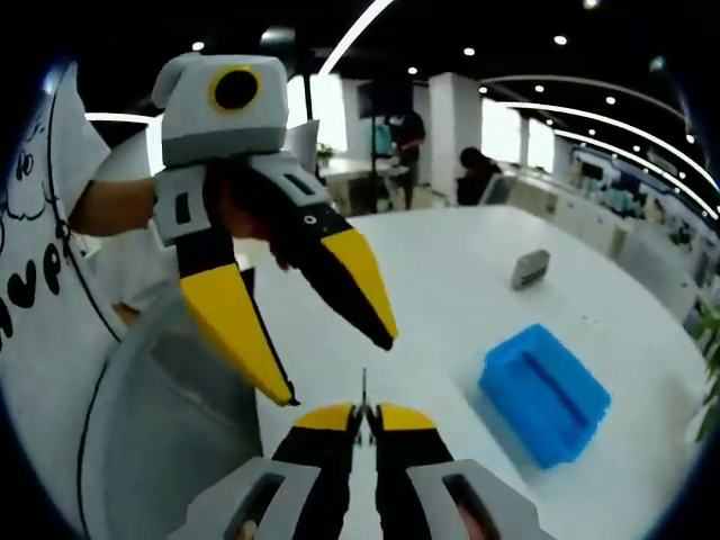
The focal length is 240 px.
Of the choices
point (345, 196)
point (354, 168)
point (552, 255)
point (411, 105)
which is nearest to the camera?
point (552, 255)

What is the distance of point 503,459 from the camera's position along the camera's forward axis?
0.573 feet

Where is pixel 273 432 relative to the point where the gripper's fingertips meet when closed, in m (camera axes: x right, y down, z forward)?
(-0.105, 0.103, 0.096)

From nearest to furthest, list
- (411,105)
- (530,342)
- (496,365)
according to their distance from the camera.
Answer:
(496,365) < (530,342) < (411,105)

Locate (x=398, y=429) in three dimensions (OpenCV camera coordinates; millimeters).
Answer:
(14, 56, 81)

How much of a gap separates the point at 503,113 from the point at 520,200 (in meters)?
2.829

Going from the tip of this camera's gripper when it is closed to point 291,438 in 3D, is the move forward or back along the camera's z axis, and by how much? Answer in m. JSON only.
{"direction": "back", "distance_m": 0.057}

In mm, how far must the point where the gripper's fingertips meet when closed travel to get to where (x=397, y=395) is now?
159

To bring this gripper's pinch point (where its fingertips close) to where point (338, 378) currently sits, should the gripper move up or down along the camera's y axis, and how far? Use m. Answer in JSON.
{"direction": "down", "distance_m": 0.054}

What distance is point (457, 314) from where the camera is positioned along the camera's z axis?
1.233ft

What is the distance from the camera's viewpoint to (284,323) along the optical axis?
377 millimetres

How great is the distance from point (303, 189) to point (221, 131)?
58 mm

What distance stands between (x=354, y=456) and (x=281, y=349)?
0.618 feet

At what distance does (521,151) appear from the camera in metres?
4.109

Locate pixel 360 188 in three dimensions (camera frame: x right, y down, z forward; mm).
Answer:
(-29, -1138, 2582)

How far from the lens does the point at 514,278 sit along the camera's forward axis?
0.421 meters

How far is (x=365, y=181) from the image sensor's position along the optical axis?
2456 millimetres

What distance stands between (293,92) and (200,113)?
4834mm

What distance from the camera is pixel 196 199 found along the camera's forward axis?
82 mm

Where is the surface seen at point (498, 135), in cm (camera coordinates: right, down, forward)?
(304.2, -340.7, 391.3)

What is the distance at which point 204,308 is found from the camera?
0.205ft

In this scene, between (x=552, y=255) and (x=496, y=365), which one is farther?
(x=552, y=255)

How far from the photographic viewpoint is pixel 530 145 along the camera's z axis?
3895 mm

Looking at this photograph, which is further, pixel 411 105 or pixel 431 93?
pixel 431 93

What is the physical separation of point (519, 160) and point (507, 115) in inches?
46.22

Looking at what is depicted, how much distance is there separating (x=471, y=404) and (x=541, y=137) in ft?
20.565

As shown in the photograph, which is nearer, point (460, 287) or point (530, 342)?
point (530, 342)
